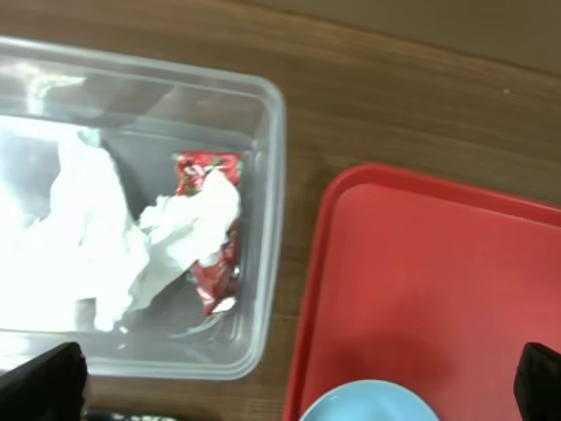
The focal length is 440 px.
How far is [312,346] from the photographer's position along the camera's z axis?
1.151 ft

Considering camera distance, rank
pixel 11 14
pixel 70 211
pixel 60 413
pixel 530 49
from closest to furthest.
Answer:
pixel 60 413
pixel 70 211
pixel 11 14
pixel 530 49

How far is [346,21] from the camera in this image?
0.423m

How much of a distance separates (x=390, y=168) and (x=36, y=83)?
28.1 cm

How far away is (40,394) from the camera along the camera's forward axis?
0.266 ft

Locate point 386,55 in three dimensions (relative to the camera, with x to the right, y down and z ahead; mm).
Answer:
(103, -151, 424)

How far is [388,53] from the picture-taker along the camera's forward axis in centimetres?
42.5

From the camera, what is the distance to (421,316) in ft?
1.207

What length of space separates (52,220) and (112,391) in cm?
13.2

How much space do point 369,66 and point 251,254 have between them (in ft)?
0.703

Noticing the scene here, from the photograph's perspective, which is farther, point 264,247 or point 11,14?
point 11,14

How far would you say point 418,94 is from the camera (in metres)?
0.419

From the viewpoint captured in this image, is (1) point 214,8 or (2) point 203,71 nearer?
(2) point 203,71

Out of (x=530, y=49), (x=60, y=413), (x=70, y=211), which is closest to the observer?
(x=60, y=413)

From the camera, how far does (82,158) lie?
1.095 ft

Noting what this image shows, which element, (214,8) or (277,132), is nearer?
(277,132)

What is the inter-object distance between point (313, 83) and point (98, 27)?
0.195 metres

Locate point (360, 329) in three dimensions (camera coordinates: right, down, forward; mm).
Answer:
(66, 97, 359)

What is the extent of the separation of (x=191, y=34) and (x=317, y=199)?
0.188 metres

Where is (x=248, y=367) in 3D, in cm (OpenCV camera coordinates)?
(-1.7, 8.7, 24.6)

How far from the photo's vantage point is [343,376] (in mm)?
349

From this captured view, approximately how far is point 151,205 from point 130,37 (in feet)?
0.508

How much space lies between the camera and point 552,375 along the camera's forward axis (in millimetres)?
80
